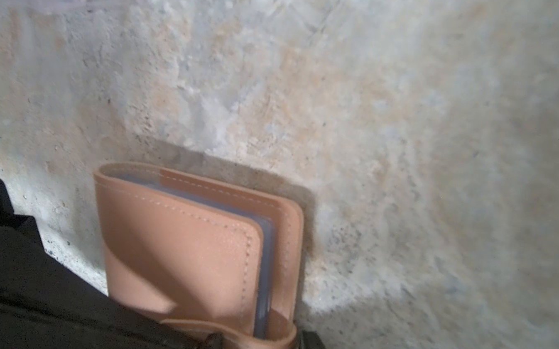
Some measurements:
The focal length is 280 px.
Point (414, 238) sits 0.075 m from the camera.
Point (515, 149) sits 0.064 m from the camera.
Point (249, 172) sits 0.092 m from the camera.
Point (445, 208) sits 0.071 m from the camera.
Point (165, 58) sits 0.096 m from the camera.
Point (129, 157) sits 0.114 m from the camera.
